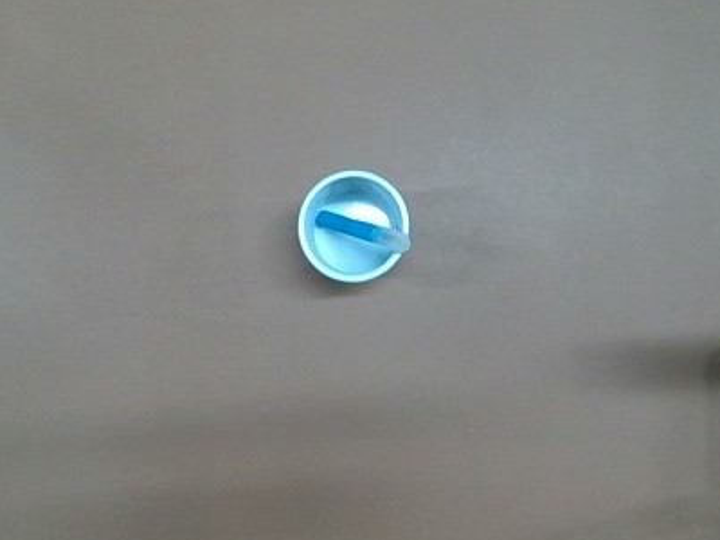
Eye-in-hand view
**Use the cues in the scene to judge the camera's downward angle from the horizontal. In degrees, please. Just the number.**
88

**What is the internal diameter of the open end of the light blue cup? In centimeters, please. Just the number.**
8.1

